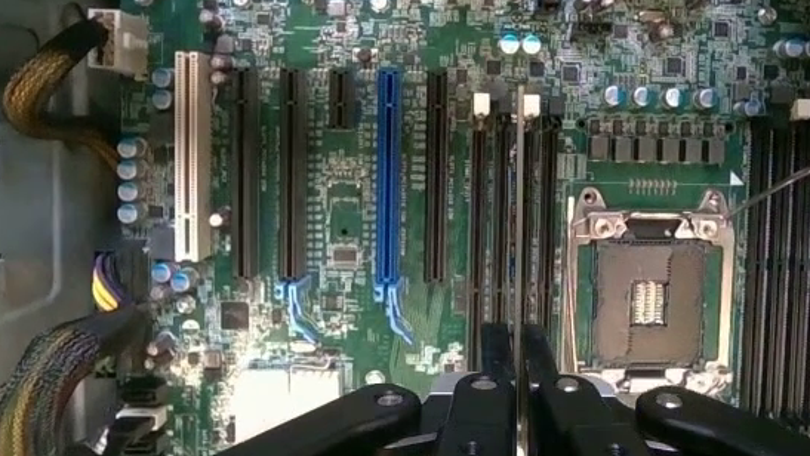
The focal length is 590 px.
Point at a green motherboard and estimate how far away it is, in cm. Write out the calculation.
Position in the image: (649, 76)
Opposite edges: (140, 219), (749, 178)
Apparent size = sqrt((749 - 140)**2 + (219 - 178)**2) = 610 px
Actual size ~ 26.8 cm
Depth = focal length * actual size / apparent size = 590 * 26.8 / 610 = 25.9 cm
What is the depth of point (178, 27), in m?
0.25
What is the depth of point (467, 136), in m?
0.25
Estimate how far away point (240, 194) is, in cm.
24.4
